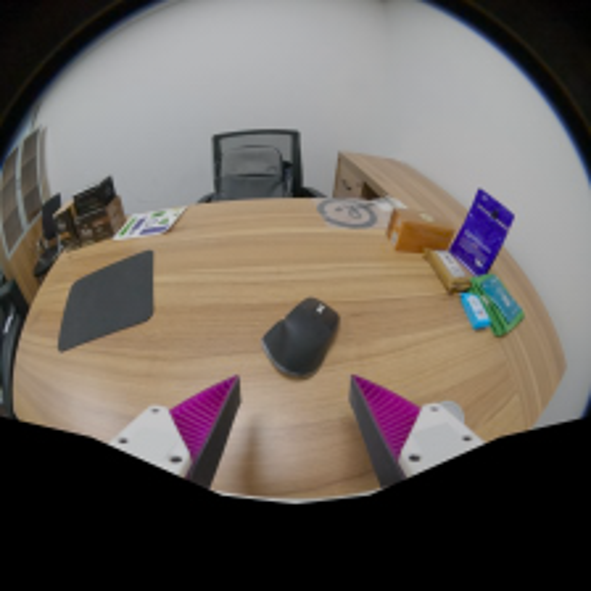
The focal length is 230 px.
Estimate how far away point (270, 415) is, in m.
0.238
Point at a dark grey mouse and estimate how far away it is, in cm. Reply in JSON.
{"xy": [296, 346], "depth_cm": 26.4}
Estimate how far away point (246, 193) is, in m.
0.883
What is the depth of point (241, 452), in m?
0.203
